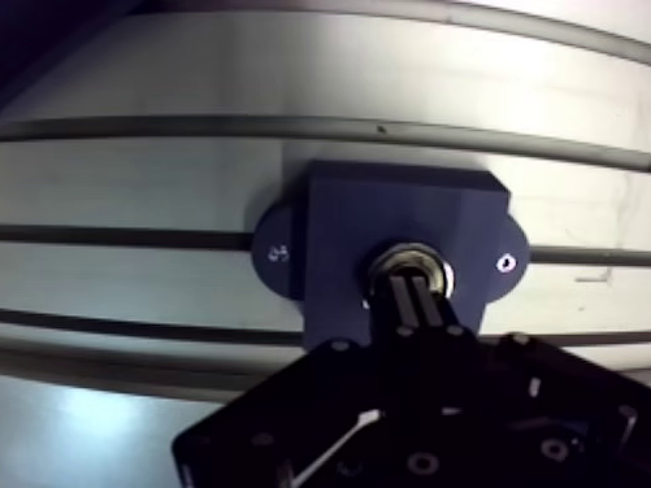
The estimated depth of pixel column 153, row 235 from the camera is 21cm.
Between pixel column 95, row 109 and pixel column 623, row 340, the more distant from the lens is pixel column 623, row 340.
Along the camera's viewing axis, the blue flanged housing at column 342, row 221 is 18cm out.
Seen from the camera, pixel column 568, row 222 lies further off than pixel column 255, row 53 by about 3cm.
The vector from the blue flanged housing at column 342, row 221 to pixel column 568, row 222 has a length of 11cm.
